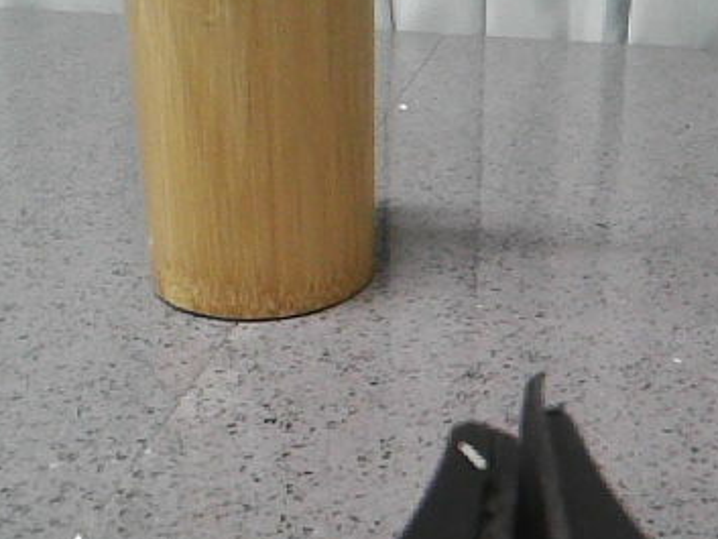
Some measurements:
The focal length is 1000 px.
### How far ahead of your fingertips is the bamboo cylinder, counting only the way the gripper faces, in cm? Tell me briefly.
Around 20.8 cm to go.

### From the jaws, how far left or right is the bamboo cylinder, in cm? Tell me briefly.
8.1 cm left.

